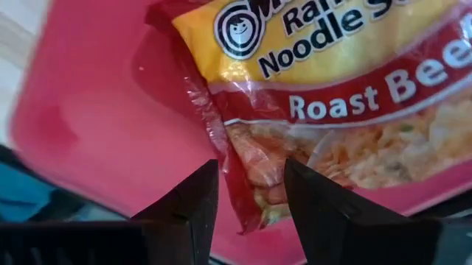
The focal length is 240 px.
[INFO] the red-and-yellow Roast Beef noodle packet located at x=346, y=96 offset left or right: 3.3 cm right.
